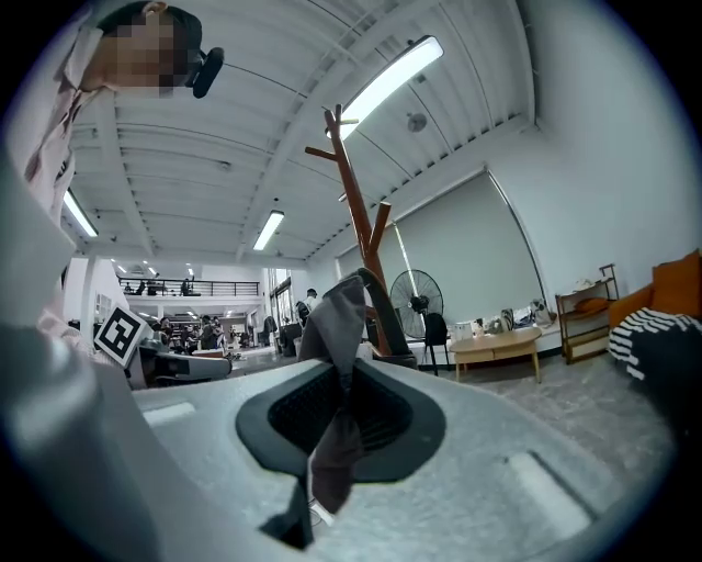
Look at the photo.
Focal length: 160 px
What's the 3D distance the point at (416, 154) to the point at (371, 253)? (in m)
2.46

How far does the point at (225, 234) lie from the point of view of this shot? (in m)
2.74

Depth estimate for the point at (399, 128), please. (in m)
1.48

Tell me the distance between the camera and the point at (451, 373). (in m)
1.83

